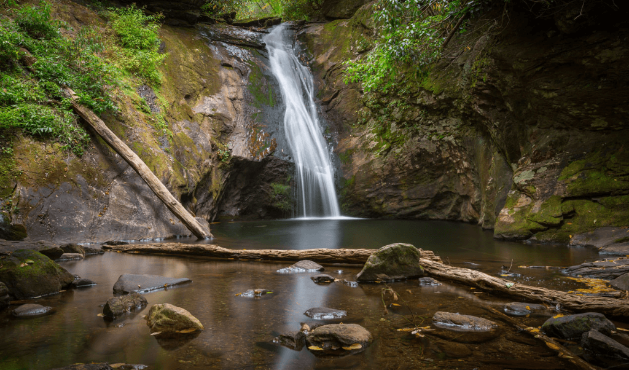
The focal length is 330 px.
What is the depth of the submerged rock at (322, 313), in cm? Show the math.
Opposite edges: (303, 313), (346, 313)
Real size ≈ 38.3 cm
Apparent size = 346 - 303 = 43 px
Depth = focal length × real size / apparent size = 330 × 38.3 / 43 = 293.9 cm
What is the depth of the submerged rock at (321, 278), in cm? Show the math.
Opposite edges: (310, 278), (334, 278)
Real size ≈ 30.8 cm
Apparent size = 334 - 310 = 24 px
Depth = focal length × real size / apparent size = 330 × 30.8 / 24 = 423.5 cm
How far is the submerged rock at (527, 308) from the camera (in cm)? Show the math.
Opposite edges: (504, 307), (545, 309)
Real size ≈ 36.9 cm
Apparent size = √((545 - 504)² + (309 - 307)²) = 41 px
Depth = focal length × real size / apparent size = 330 × 36.9 / 41 = 297.0 cm
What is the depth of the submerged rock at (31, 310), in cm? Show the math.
Opposite edges: (11, 311), (51, 307)
Real size ≈ 36.6 cm
Apparent size = √((51 - 11)² + (311 - 307)²) = 40 px
Depth = focal length × real size / apparent size = 330 × 36.6 / 40 = 301.9 cm
